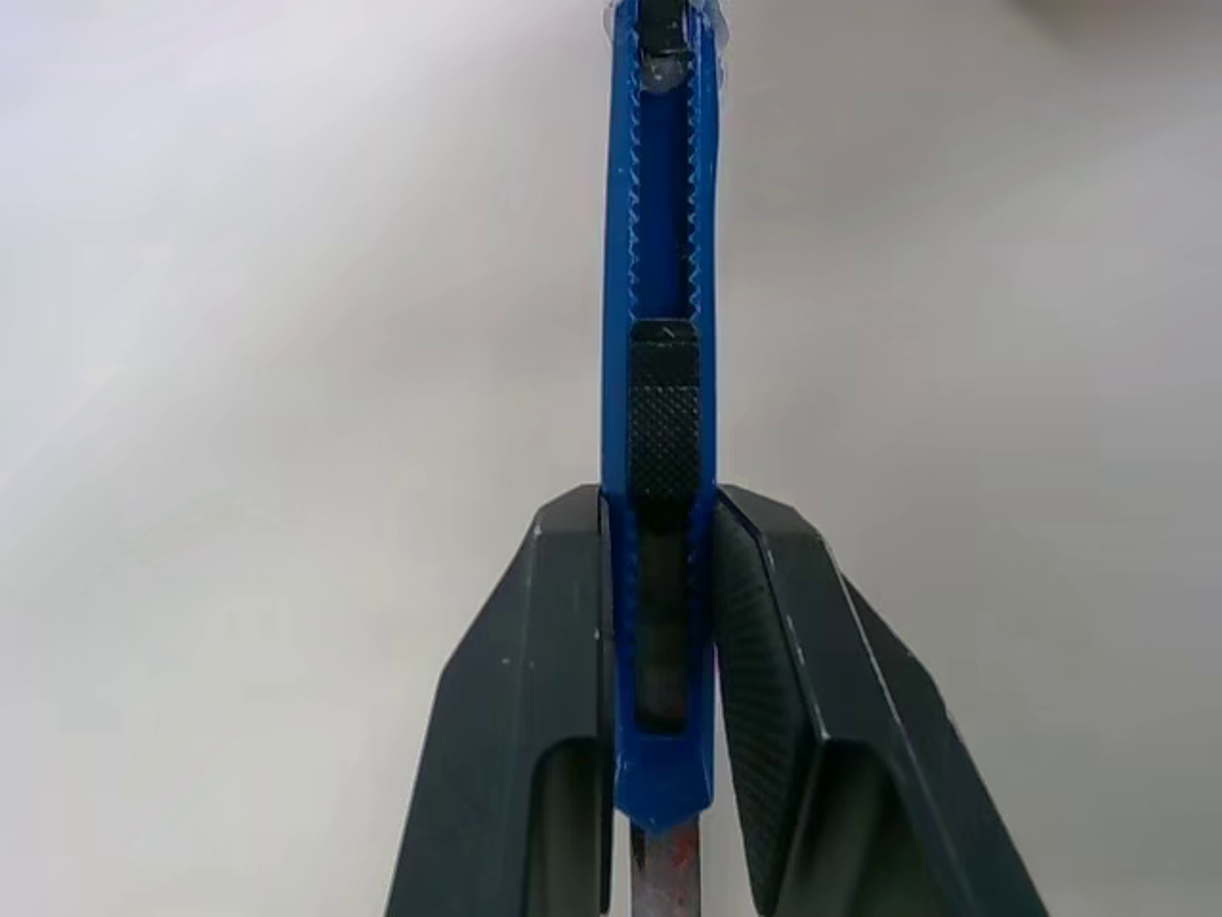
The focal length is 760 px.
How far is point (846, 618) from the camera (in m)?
0.07
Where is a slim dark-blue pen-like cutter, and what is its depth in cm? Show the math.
Position in the image: (659, 287)
Edge pixels: (602, 416), (715, 417)
Size in the image = √((715 - 602)² + (417 - 416)²) = 113 px
Actual size ≈ 1.4 cm
Depth = focal length × actual size / size in the image = 760 × 1.4 / 113 = 9.4 cm
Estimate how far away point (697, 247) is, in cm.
9.5
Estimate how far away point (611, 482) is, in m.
0.09
